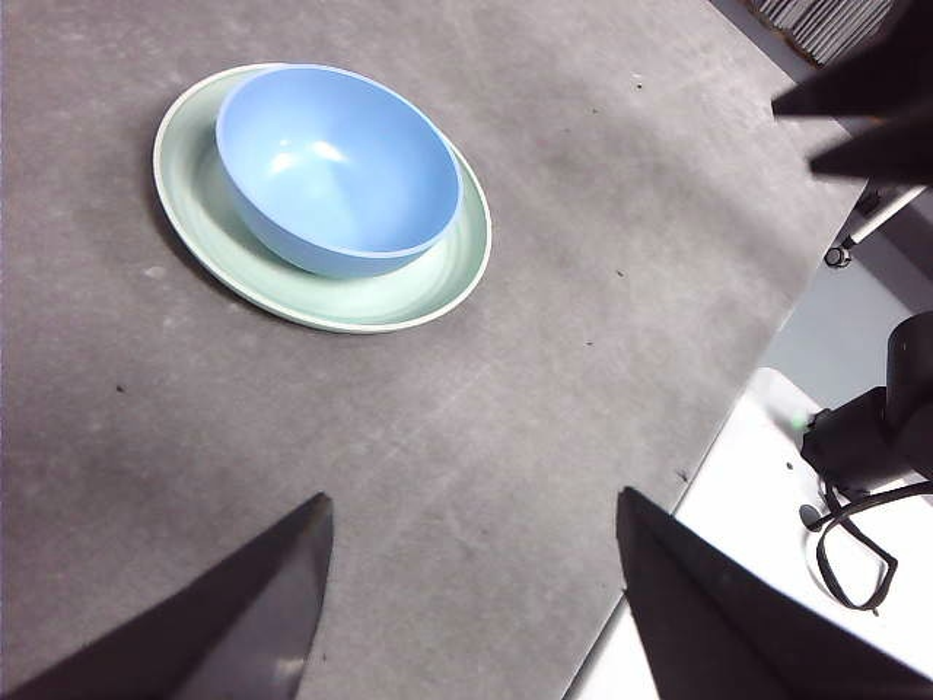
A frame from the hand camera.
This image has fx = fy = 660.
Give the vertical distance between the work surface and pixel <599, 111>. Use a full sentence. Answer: Measured up from the work surface, pixel <599, 111> is at 0.0 inches.
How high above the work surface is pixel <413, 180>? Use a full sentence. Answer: Measured up from the work surface, pixel <413, 180> is at 0.9 inches.
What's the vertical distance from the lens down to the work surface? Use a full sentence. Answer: The lens's height over the work surface is 12.5 inches.
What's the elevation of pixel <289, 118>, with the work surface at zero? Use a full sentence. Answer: Relative to the work surface, the height of pixel <289, 118> is 0.9 inches.
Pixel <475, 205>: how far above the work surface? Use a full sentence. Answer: Relative to the work surface, the height of pixel <475, 205> is 0.8 inches.
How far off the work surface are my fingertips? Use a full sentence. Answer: The tool tip's height over the work surface is 8.2 inches.
